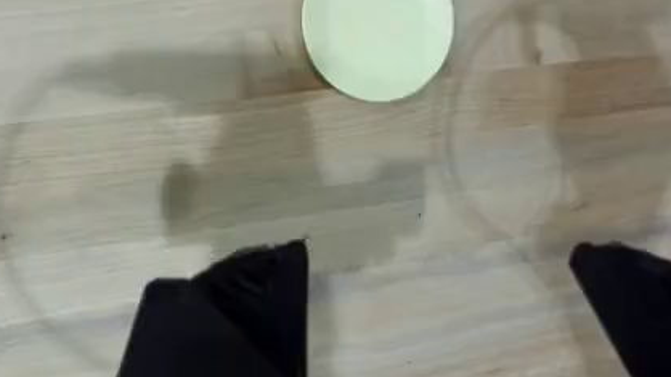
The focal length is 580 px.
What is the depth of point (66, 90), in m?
0.40
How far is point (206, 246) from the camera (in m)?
0.43
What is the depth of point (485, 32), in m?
0.45
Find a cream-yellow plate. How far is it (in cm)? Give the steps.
Location: (379, 20)
Edges: (302, 20), (453, 20)
Span in the image = 453 - 302 = 151 px
Physical span: about 11.3 cm
Depth = focal length * physical span / span in the image = 580 * 11.3 / 151 = 43.4 cm
